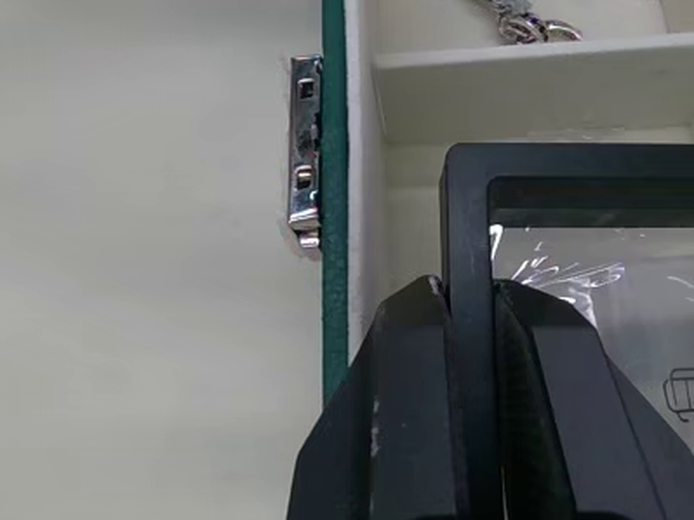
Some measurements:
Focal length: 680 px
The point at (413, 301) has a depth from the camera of 9 cm.
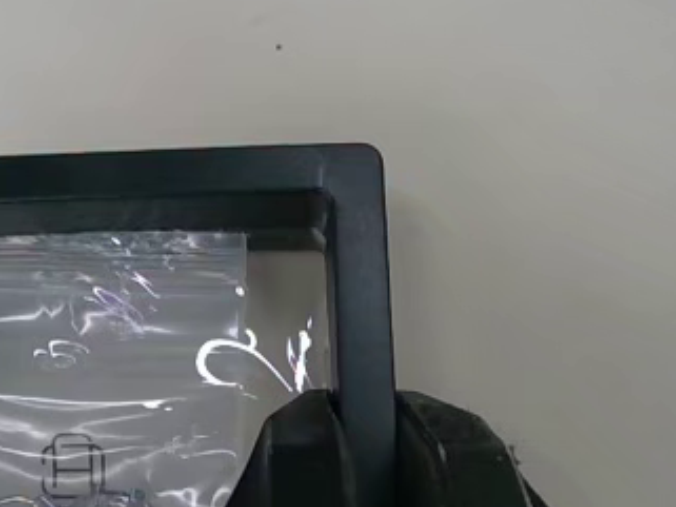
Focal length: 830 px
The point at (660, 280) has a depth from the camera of 11 cm.
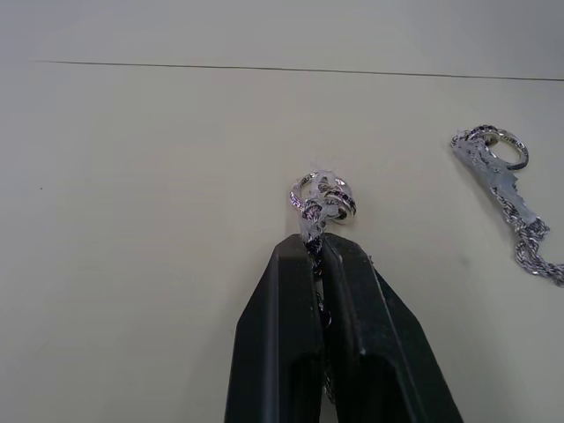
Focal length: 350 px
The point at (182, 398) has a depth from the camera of 8 cm.
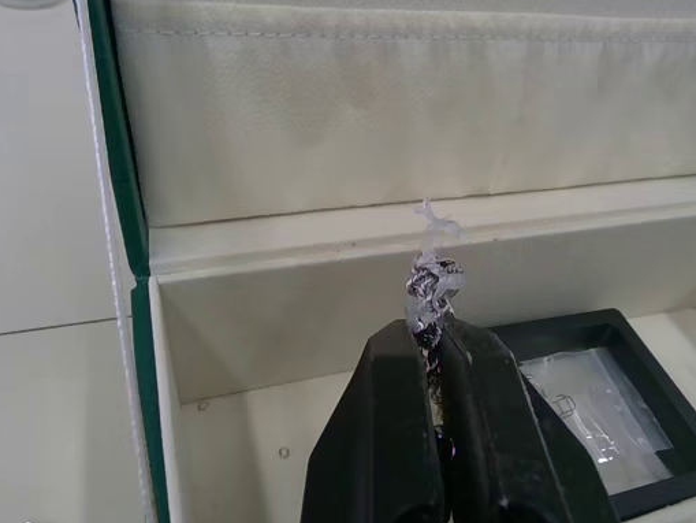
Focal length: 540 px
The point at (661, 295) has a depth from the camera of 21 cm.
